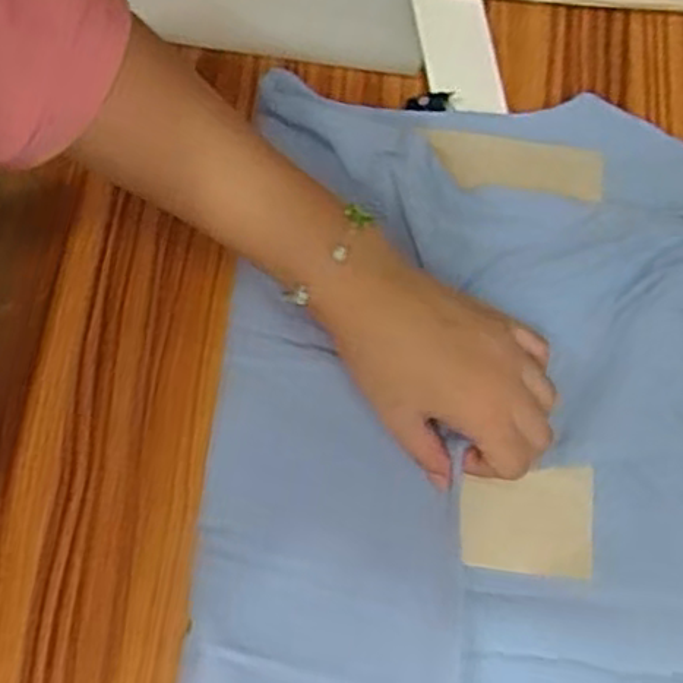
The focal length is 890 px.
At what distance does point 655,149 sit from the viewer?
0.540 meters

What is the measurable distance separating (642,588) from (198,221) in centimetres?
28.9

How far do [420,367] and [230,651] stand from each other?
0.167 m

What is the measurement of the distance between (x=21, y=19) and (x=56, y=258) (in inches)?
7.22

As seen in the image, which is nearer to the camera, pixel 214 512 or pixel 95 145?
pixel 95 145

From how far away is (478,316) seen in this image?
431 millimetres

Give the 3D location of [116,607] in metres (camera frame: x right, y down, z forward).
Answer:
(-0.115, 0.136, 0.452)

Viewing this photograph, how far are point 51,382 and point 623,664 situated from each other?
332 mm

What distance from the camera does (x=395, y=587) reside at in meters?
0.456

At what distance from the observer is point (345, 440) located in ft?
1.555

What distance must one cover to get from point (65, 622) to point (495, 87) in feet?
1.348

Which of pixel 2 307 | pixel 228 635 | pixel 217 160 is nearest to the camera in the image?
pixel 217 160

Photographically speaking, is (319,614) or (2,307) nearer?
(319,614)

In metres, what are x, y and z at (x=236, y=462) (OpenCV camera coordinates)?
(-0.056, 0.064, 0.473)

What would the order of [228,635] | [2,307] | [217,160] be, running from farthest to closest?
1. [2,307]
2. [228,635]
3. [217,160]

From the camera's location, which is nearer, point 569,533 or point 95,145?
point 95,145

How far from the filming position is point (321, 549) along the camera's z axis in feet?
1.504

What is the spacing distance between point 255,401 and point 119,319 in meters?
0.089

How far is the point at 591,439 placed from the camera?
1.569 feet

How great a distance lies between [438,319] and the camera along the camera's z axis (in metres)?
0.417

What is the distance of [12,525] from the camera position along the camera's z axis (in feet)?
1.545

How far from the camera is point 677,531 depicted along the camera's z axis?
18.54 inches

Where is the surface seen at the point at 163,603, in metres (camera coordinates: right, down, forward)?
(-0.091, 0.133, 0.450)
